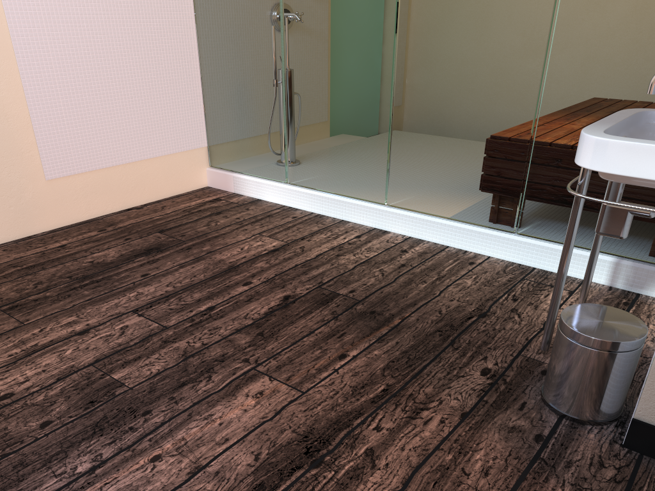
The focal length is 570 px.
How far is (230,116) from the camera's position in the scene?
3408 millimetres

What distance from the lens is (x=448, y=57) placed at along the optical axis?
2471 millimetres

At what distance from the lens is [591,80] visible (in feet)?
7.07

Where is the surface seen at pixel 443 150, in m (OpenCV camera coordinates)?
(0.54, -0.55, 2.63)

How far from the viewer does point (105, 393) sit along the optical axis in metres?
1.69

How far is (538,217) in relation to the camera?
247cm

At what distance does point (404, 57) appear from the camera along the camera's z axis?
2.60 meters

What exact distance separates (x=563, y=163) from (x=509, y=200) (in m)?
0.29

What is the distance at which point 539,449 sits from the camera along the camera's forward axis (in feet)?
4.89

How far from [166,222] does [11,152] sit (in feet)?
2.61

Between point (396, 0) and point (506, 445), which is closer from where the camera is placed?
point (506, 445)

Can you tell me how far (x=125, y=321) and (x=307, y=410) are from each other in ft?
2.80

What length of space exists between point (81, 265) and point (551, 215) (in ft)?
6.82

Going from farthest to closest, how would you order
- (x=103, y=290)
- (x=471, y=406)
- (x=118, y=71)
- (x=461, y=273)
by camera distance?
(x=118, y=71) → (x=461, y=273) → (x=103, y=290) → (x=471, y=406)

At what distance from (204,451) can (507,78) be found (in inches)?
73.5

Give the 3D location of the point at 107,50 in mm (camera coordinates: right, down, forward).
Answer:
(-1143, -1128, 2940)

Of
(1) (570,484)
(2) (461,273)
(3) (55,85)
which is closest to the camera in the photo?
(1) (570,484)

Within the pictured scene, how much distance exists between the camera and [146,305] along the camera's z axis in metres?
2.19

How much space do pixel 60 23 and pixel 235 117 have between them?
3.37ft

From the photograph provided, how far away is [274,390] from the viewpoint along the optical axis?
1.71 meters

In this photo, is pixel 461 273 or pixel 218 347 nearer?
pixel 218 347

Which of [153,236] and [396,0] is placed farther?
[153,236]

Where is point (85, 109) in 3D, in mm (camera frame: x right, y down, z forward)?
(-1250, -819, 2926)
